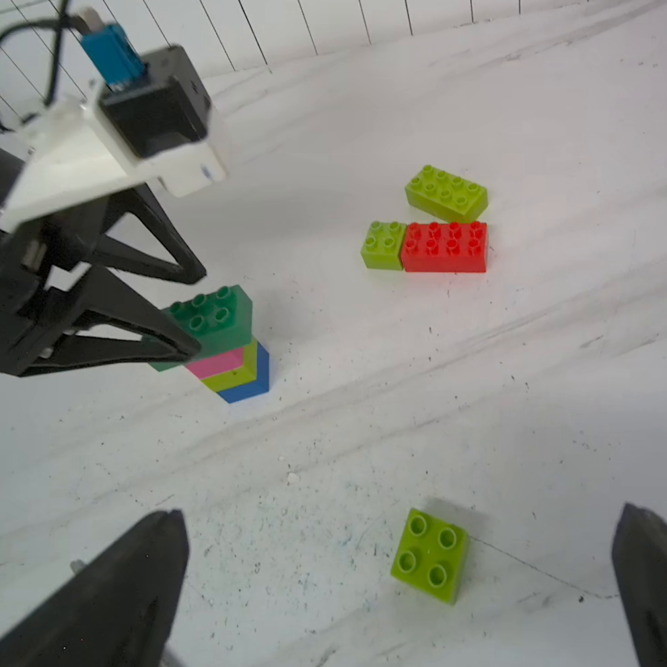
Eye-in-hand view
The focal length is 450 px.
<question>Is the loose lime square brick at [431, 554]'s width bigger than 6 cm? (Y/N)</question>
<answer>N.</answer>
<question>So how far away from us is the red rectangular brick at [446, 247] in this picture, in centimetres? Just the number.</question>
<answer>33.9</answer>
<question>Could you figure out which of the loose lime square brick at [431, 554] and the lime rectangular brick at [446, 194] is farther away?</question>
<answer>lime rectangular brick</answer>
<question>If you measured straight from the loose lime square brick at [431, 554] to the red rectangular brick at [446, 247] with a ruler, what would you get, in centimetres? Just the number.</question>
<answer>18.9</answer>
